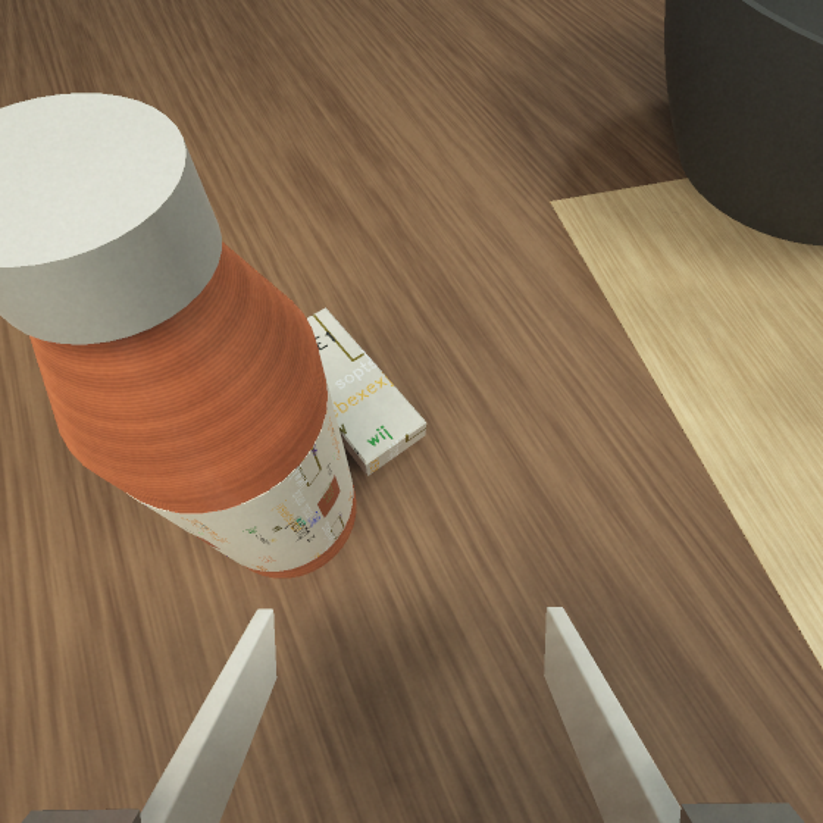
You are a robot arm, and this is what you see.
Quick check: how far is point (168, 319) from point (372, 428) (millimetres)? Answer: Approximately 116mm.
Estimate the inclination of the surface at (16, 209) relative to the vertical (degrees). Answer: Approximately 90°.
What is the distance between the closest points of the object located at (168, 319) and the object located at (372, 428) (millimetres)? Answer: Approximately 5mm.
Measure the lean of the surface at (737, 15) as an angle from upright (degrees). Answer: Approximately 10°.
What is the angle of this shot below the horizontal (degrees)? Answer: Approximately 62°.
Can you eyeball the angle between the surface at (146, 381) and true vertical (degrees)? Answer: Approximately 22°.
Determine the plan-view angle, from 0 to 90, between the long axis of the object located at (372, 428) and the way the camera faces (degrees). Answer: Approximately 41°.
